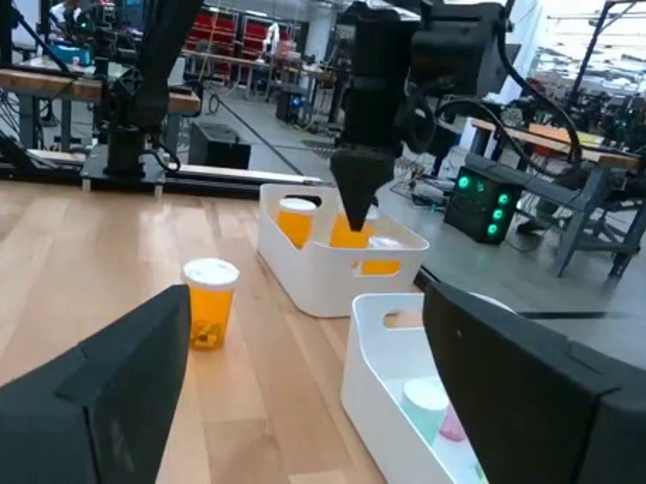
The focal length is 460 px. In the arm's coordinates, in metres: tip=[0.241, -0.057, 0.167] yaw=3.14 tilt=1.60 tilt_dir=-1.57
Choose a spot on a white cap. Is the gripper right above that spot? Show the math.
White cap: pixel (208, 273)
Spot straight below the gripper: below the image
Gap right in the image ≈ -0.048 m
Gap up in the image ≈ 0.243 m
Image right, in the arm's axes = (cos(yaw), sin(yaw)) = (cos(3.14), sin(3.14)) = (-1.000, 0.002)
Image up, in the arm's axes = (-sin(yaw), cos(yaw)) = (-0.002, -1.000)
Move = gap right × image right + gap up × image up = -0.048 × (-1.000, 0.002) + 0.243 × (-0.002, -1.000) = (0.048, -0.243) m
New position = tip + move = (0.241, -0.057) + (0.048, -0.243) = (0.289, -0.300) m
Distance to move = √(0.048² + (-0.243)²) = 0.248 m
Lined up (within 0.02 m)? 0.248 ≥ 0.02, so no
